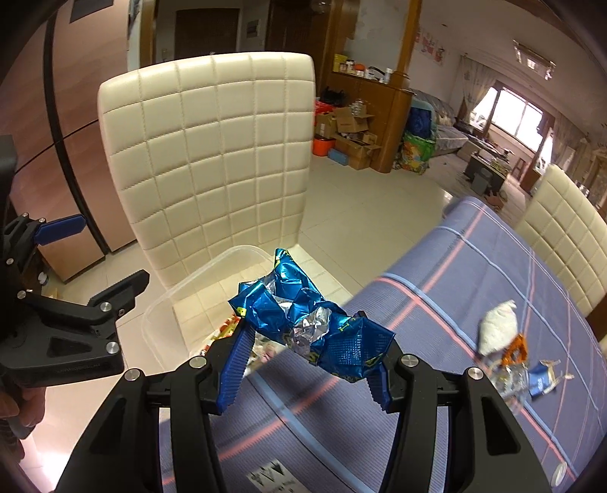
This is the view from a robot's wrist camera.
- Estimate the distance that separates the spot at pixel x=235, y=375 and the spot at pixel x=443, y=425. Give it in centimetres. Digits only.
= 18
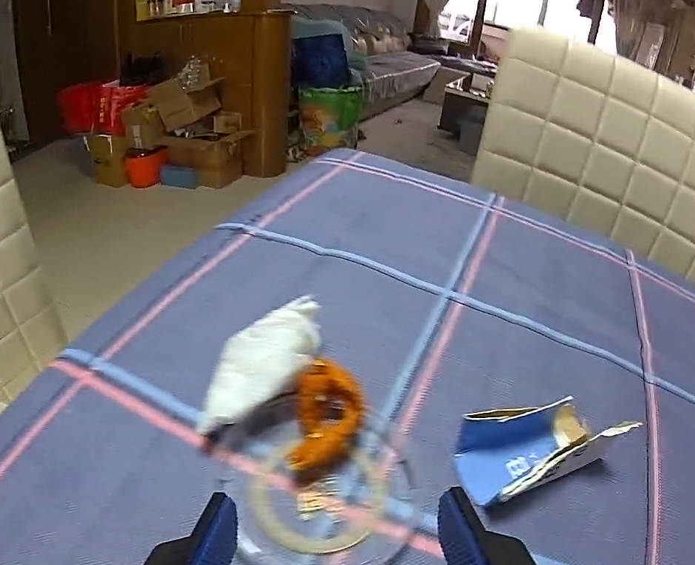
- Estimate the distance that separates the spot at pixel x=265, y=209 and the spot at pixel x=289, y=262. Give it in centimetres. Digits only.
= 8
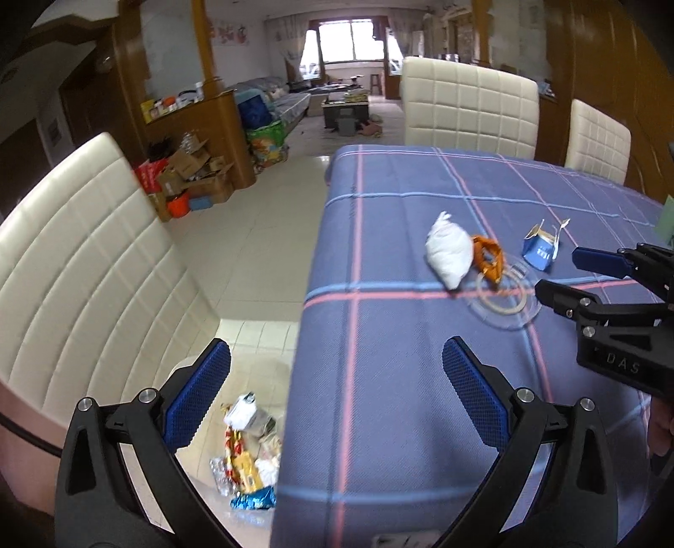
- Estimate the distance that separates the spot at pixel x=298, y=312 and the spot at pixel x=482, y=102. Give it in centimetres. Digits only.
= 108
